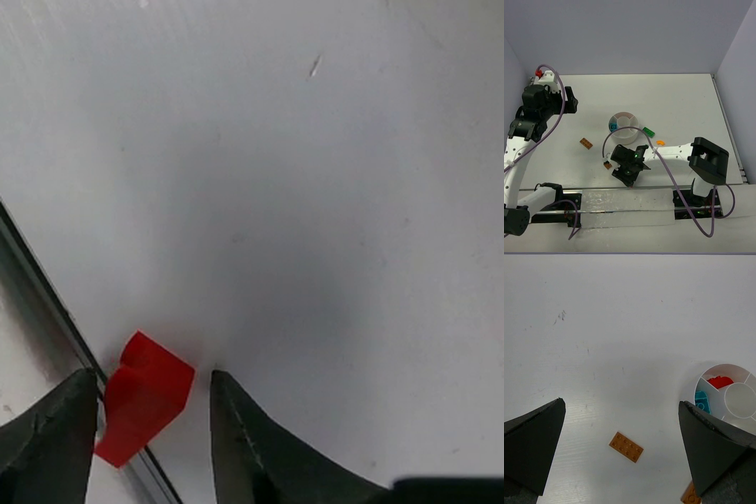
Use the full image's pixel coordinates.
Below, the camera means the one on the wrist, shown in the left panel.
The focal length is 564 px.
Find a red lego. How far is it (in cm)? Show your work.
Location: (143, 404)
Endpoints: (105, 384), (167, 425)
Apparent span = √((167 - 105)² + (425 - 384)²) = 74 px
Physical span ≈ 1.9 cm
Distance from the camera = focal length · physical span / apparent span = 564 · 1.9 / 74 = 14.5 cm
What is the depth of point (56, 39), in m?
0.111
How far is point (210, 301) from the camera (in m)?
0.137
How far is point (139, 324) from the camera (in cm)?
14.5
